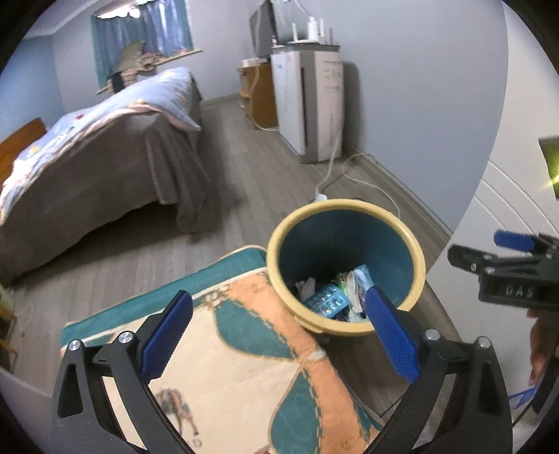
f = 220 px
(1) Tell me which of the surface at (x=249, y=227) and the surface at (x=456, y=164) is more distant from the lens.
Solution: surface at (x=249, y=227)
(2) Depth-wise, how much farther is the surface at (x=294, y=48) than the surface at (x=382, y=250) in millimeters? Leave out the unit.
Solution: 241
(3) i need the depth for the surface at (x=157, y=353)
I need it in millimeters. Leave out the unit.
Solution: 68
